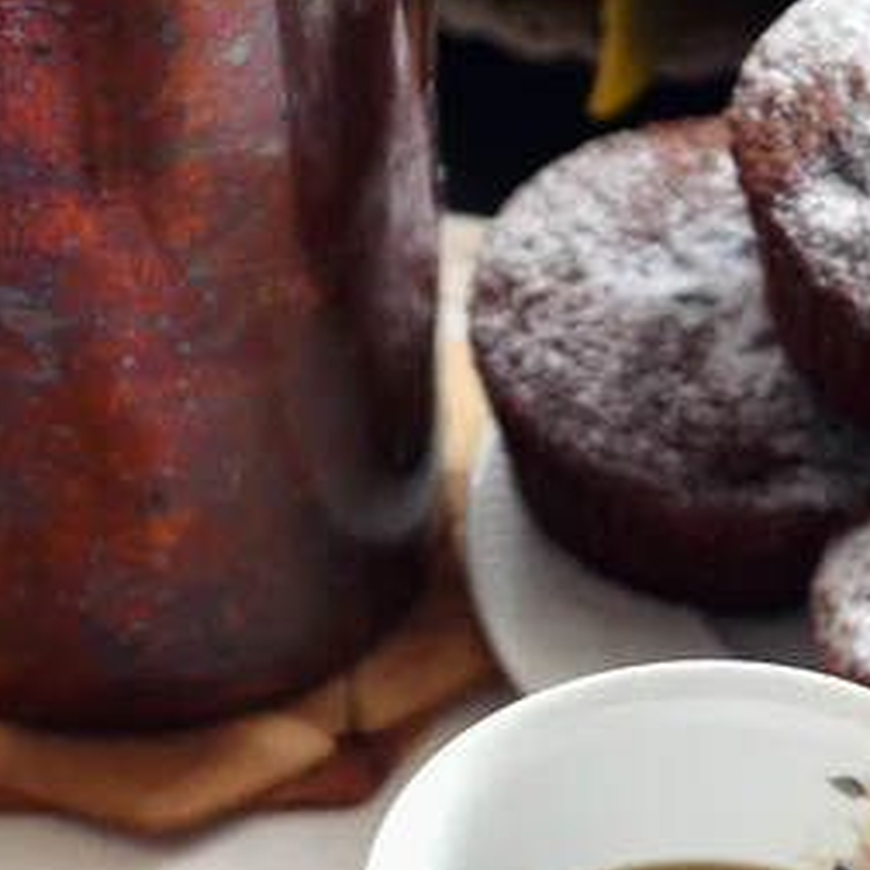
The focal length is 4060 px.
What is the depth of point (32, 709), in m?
0.62
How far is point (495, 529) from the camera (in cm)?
64.4
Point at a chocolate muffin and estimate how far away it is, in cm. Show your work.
Pixel: (664, 378)
Edge pixels: (554, 163), (778, 602)
Apparent size = sqrt((778 - 554)**2 + (602 - 163)**2) = 493 px
True size ~ 7.5 cm
Distance = focal length * true size / apparent size = 4060 * 7.5 / 493 = 61.8 cm
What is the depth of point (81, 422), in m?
0.58
